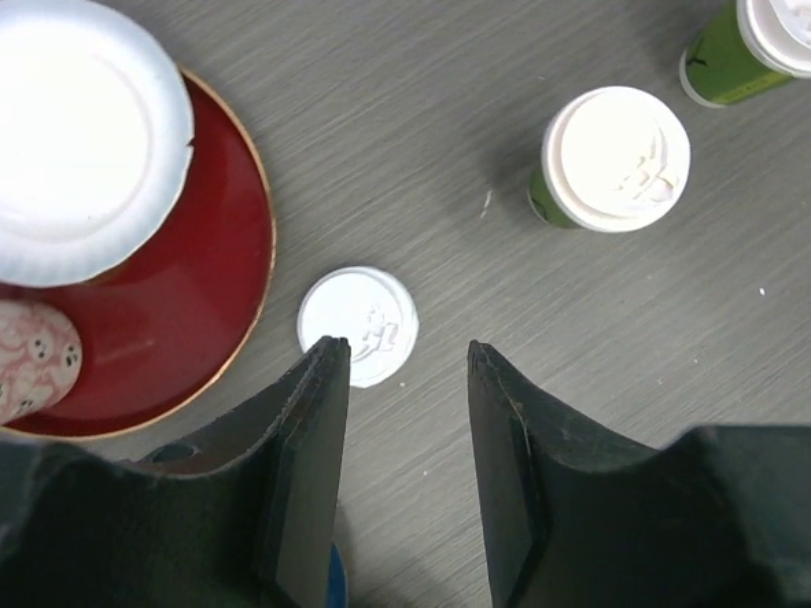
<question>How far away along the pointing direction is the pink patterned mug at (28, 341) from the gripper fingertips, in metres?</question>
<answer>0.117 m.</answer>
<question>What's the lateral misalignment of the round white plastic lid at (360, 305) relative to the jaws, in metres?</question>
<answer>0.039 m left.</answer>
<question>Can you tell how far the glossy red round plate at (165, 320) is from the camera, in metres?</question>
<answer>0.420 m.</answer>
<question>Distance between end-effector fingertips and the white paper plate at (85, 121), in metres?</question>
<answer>0.376 m.</answer>
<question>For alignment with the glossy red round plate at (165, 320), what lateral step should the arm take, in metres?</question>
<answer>0.194 m left.</answer>
